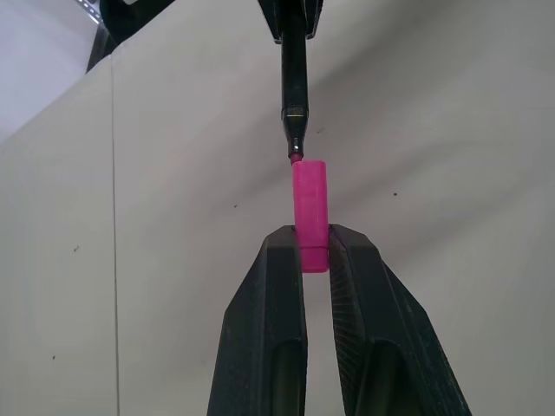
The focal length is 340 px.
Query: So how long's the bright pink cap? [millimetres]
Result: approx. 33 mm
